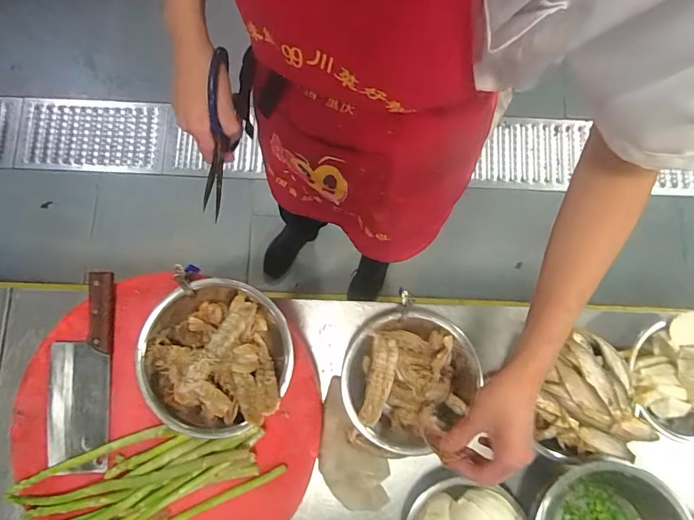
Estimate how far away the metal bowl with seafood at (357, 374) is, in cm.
66.5
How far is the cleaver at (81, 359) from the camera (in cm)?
61.3
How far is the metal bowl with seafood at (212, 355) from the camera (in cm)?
58.7
